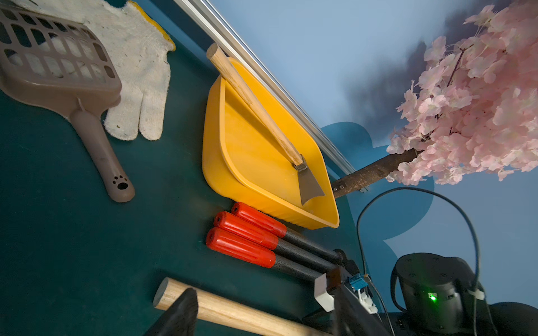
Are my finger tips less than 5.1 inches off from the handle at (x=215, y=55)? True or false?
False.
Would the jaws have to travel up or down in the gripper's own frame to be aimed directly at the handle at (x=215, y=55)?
Up.
